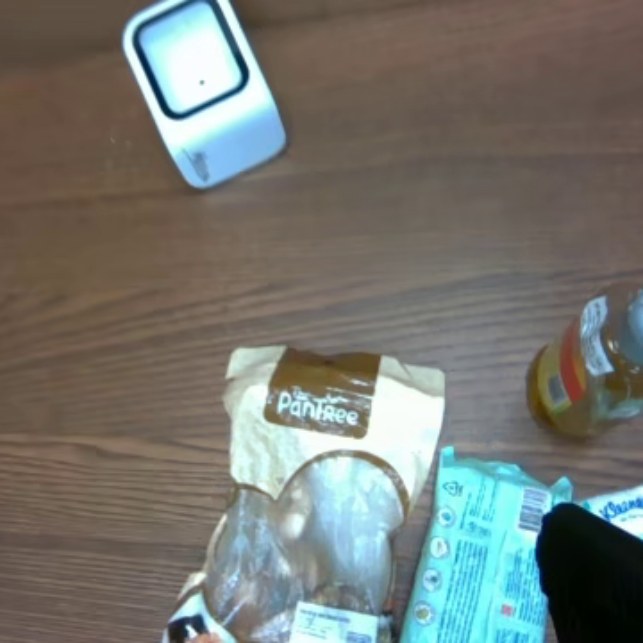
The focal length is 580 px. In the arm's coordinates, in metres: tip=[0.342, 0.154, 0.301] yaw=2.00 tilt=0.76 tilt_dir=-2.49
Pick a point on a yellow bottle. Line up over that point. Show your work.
Yellow bottle: at (611, 368)
Spot straight below the gripper: (356, 511)
Offset right in the picture ≈ 0.120 m
Offset up in the picture ≈ 0.063 m
Picture right, in the arm's axes = (cos(yaw), sin(yaw)) = (cos(2.00), sin(2.00)) = (-0.416, 0.909)
Picture up, in the arm's axes = (-sin(yaw), cos(yaw)) = (-0.909, -0.416)
Move = offset right × picture right + offset up × picture up = 0.120 × (-0.416, 0.909) + 0.063 × (-0.909, -0.416) = (-0.107, 0.083) m
Goal = tip + move = (0.342, 0.154) + (-0.107, 0.083) = (0.235, 0.237) m
Length of the move = √((-0.107)² + 0.083²) = 0.135 m
Lined up already (within 0.02 m)? 0.135 ≥ 0.02, so no
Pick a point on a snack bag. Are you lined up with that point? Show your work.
Snack bag: at (336, 417)
Spot straight below the gripper: (356, 511)
Offset right in the picture ≈ -0.011 m
Offset up in the picture ≈ 0.059 m
Picture right, in the arm's axes = (cos(yaw), sin(yaw)) = (cos(2.00), sin(2.00)) = (-0.416, 0.909)
Picture up, in the arm's axes = (-sin(yaw), cos(yaw)) = (-0.909, -0.416)
Move = offset right × picture right + offset up × picture up = -0.011 × (-0.416, 0.909) + 0.059 × (-0.909, -0.416) = (-0.049, -0.035) m
Goal = tip + move = (0.342, 0.154) + (-0.049, -0.035) = (0.293, 0.119) m
Length of the move = √((-0.049)² + (-0.035)²) = 0.060 m
Lined up (within 0.02 m)? 0.060 ≥ 0.02, so no
